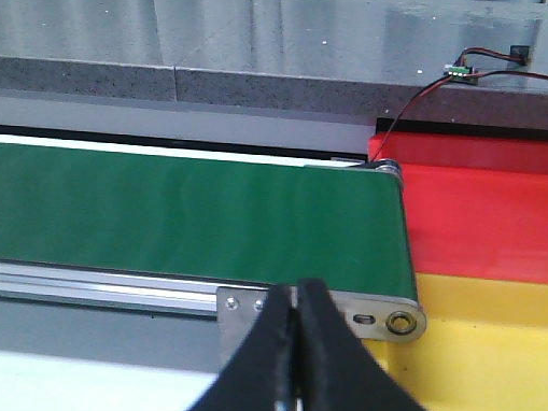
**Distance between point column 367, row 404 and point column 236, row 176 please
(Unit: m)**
0.340 meters

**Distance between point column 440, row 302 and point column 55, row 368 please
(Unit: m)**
0.252 meters

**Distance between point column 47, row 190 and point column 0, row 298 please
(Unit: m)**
0.078 meters

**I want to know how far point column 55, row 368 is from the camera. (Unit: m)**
0.334 meters

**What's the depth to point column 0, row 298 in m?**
0.369 meters

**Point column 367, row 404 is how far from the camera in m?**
0.071 meters

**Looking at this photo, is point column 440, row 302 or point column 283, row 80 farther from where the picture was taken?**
point column 283, row 80

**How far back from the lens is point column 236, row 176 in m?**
0.404 meters

